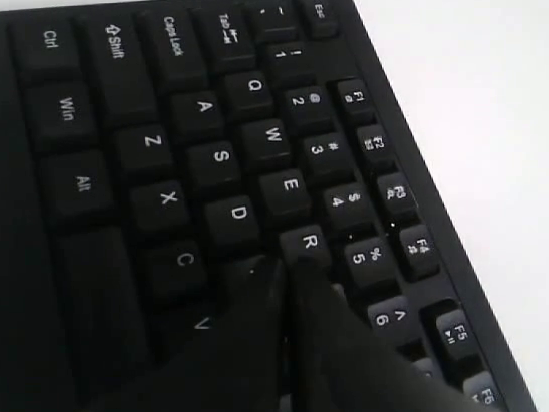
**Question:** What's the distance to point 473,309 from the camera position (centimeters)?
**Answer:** 16.2

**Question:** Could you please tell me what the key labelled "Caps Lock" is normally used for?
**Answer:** It is used to switch typing in capital letters on or off.

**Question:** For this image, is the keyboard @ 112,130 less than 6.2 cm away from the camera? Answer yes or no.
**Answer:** no

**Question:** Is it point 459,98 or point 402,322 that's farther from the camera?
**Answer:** point 459,98

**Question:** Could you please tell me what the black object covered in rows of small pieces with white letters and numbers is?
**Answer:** A computer keyboard

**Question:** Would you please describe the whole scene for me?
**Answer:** A black computer keyboard with white lettering lies on a plain white surface, turned so that its letters appear sideways. Dark, blurry shapes, likely the gripper's fingers, reach in from the bottom and cover some of the keys.

